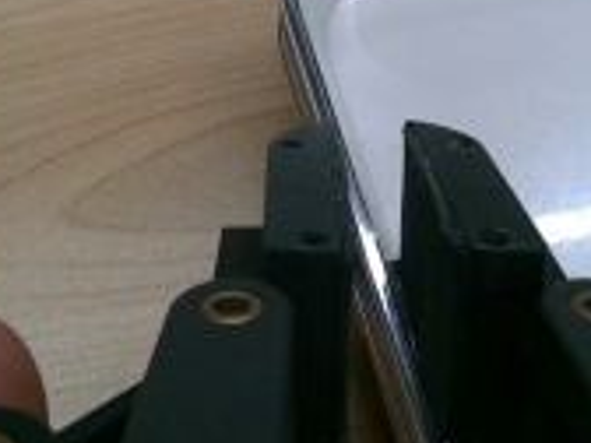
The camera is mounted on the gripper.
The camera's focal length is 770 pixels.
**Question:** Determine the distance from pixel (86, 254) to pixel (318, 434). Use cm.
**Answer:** About 6.4 centimeters

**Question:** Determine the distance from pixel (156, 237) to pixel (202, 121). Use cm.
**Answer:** About 2.5 centimeters

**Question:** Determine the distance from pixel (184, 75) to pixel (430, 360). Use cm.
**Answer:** About 8.5 centimeters

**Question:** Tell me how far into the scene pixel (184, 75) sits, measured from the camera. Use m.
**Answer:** About 0.148 meters

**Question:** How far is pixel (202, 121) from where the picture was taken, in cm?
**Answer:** About 14.3 centimeters

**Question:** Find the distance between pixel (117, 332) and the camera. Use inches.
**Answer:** About 4.9 inches

